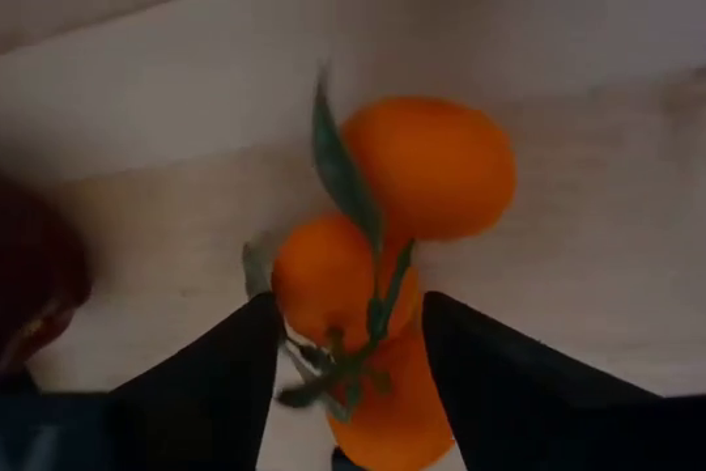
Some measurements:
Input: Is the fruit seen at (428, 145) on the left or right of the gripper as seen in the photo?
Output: right
